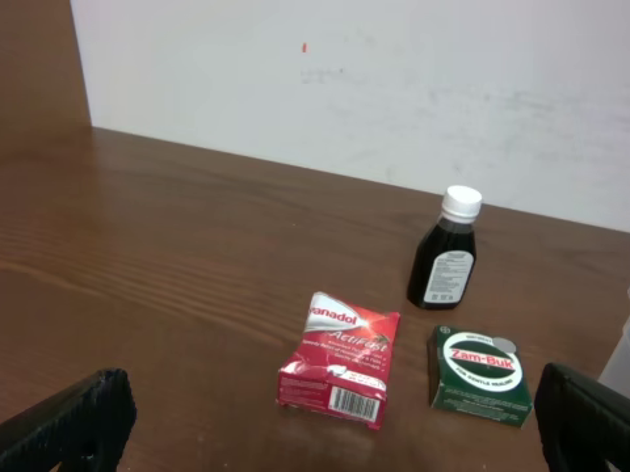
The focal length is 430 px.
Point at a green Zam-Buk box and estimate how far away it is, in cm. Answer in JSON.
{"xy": [477, 382], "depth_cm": 28.6}
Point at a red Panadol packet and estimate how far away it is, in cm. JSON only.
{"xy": [335, 371], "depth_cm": 26.7}
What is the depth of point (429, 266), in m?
0.359
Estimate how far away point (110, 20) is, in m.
0.608
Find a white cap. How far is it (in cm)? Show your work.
Position in the image: (462, 198)
Endpoints: (444, 200), (480, 209)
Size in pixels = sqrt((480 - 444)**2 + (209 - 200)**2) = 37 px
Physical size ~ 2.8 cm
Distance from the camera = focal length * physical size / size in pixels = 430 * 2.8 / 37 = 32.5 cm
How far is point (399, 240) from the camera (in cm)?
48.9
